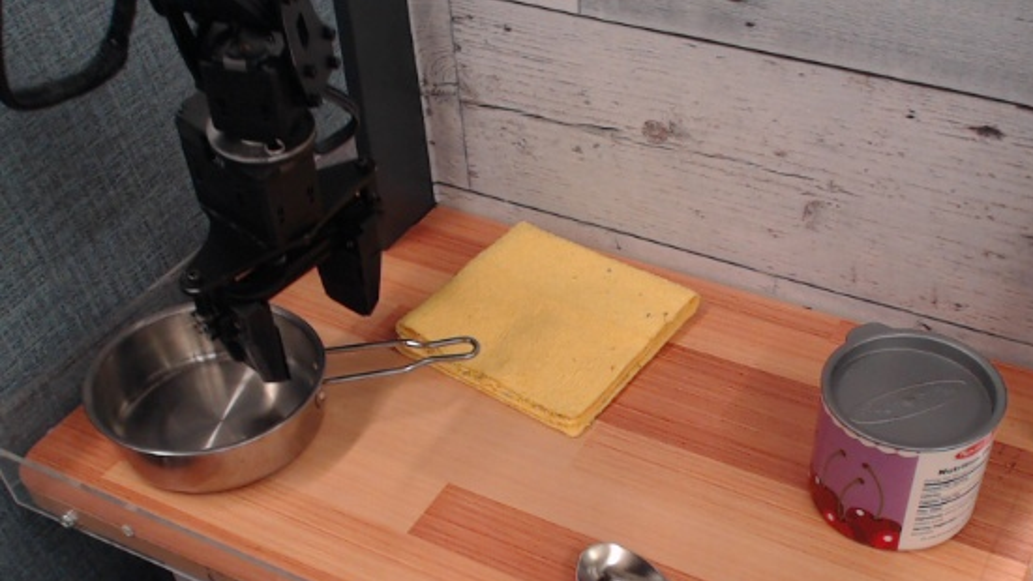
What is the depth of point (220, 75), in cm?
39.9
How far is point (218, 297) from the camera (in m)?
0.45
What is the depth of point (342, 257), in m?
0.51
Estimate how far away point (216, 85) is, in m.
0.40
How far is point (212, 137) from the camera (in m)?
0.42
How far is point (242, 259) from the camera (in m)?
0.45
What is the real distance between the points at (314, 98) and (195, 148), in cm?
5.8
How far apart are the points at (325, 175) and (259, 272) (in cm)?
5.1
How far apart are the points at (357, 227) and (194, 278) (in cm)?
7.8
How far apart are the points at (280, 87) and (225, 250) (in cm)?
7.7
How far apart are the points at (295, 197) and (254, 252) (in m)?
0.03
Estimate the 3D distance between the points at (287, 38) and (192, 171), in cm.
9.2
